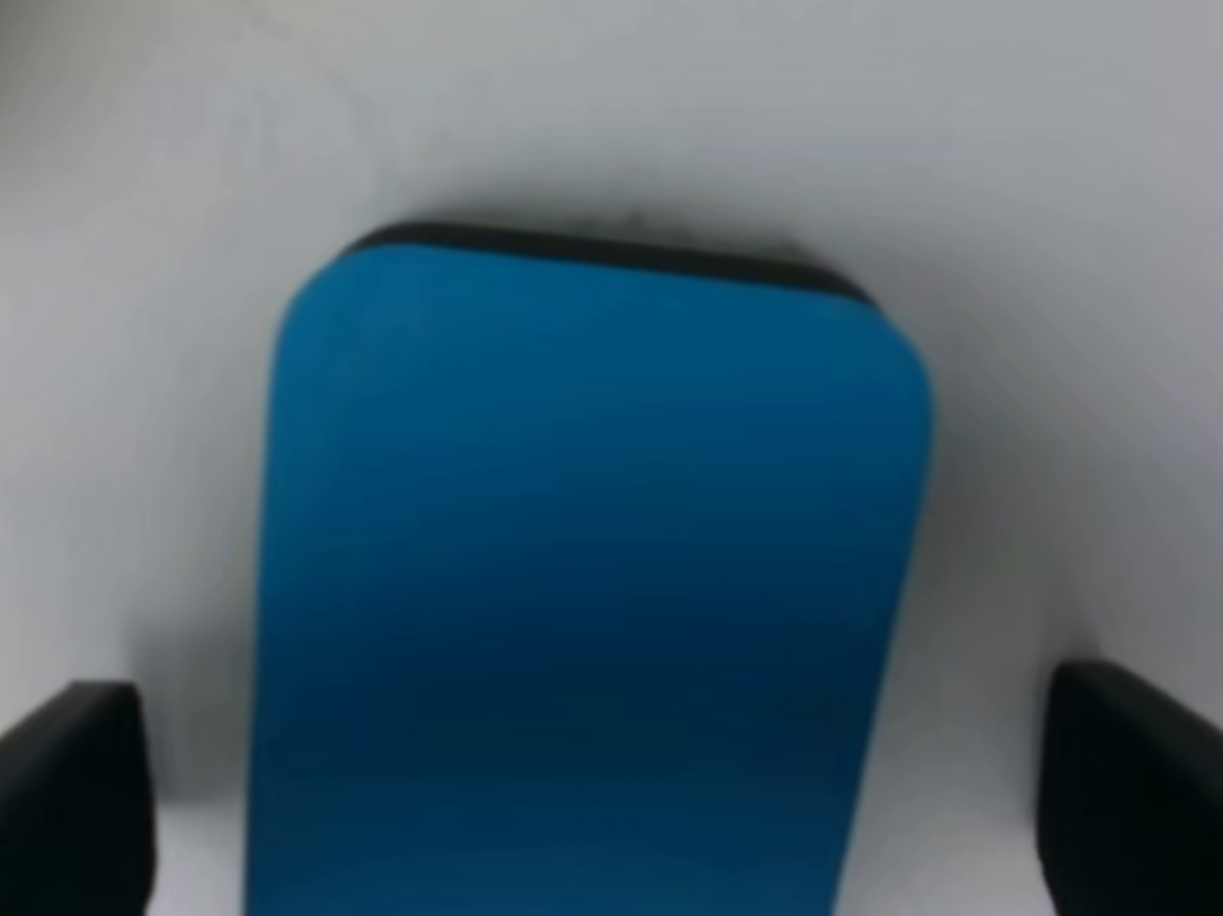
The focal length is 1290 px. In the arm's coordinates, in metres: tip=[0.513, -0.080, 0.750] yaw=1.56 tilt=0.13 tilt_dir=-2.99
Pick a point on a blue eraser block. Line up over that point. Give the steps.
Blue eraser block: pixel (576, 576)
Going straight down, the gripper lands at: (586, 730)
Gap right in the image: about -0.001 m
Gap up in the image: about 0.015 m
Image right, in the arm's axes = (cos(yaw), sin(yaw)) = (cos(1.56), sin(1.56)) = (0.011, 1.000)
Image up, in the arm's axes = (-sin(yaw), cos(yaw)) = (-1.000, 0.011)
Move = gap right * image right + gap up * image up = -0.001 * (0.011, 1.000) + 0.015 * (-1.000, 0.011) = (-0.015, -0.001) m
Goal = tip + move = (0.513, -0.080) + (-0.015, -0.001) = (0.498, -0.081) m
Length of the move = sqrt((-0.015)^2 + (-0.001)^2) = 0.015 m
Lined up before moving (within 0.02 m)? 0.015 < 0.02, so yes
